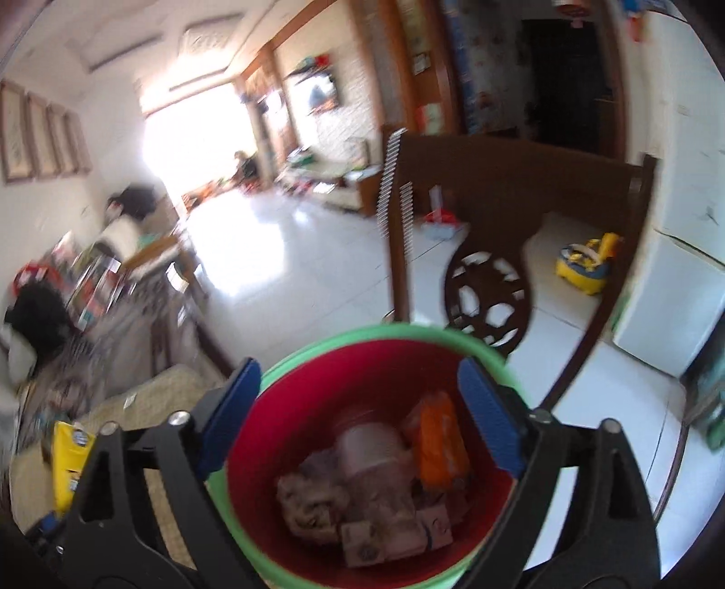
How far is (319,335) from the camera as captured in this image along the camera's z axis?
1.449 m

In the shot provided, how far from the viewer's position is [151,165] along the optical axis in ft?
8.670

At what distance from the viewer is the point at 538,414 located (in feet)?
0.217

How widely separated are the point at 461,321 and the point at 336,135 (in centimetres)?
301.2

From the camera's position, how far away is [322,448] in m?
0.288

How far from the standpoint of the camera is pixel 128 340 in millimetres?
424

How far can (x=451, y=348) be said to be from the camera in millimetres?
229

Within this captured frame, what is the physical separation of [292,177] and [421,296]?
2.722 metres

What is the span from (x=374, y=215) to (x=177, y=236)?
1743 millimetres

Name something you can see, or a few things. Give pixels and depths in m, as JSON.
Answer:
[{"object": "orange wrapper", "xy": [437, 446], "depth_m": 0.231}]

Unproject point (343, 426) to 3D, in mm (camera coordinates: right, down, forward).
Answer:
(-20, 160, 290)

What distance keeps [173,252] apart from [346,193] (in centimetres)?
165.7

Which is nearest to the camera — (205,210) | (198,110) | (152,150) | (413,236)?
(413,236)

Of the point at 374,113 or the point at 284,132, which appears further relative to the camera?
the point at 284,132

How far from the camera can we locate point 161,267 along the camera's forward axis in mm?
1663

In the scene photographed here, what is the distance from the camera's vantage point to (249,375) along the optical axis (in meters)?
0.097

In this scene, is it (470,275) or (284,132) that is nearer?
(470,275)

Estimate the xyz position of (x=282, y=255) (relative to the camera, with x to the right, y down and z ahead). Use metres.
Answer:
(-0.673, -0.260, 2.317)
